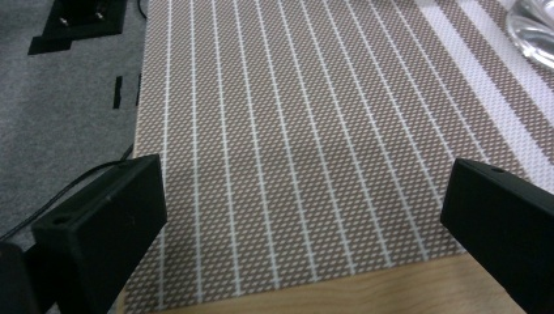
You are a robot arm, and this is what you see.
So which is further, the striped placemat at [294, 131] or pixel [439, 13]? pixel [439, 13]
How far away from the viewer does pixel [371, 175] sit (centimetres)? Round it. 11
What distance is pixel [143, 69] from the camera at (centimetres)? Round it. 14
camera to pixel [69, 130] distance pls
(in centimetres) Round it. 89
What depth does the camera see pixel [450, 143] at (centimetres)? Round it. 12
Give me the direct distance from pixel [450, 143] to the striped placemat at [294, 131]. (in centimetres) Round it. 6
